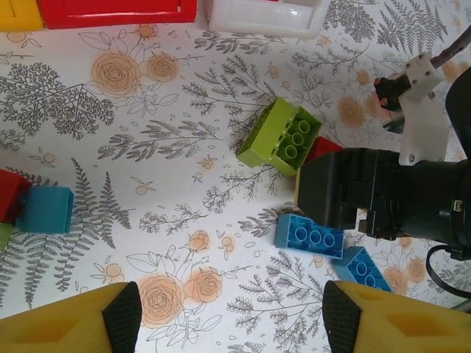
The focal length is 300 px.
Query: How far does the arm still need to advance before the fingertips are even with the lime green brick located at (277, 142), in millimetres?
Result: about 199 millimetres
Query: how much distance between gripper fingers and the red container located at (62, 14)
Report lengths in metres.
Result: about 0.236 metres
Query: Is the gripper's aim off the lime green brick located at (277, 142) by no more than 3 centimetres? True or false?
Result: false
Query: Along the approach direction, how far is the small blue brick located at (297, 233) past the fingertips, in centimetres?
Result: about 16.5 centimetres
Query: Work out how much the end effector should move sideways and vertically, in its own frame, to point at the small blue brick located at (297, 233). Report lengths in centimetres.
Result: 6.5 centimetres right / 9.2 centimetres down
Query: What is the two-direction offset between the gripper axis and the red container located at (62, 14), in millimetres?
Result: 122 millimetres left / 89 millimetres up
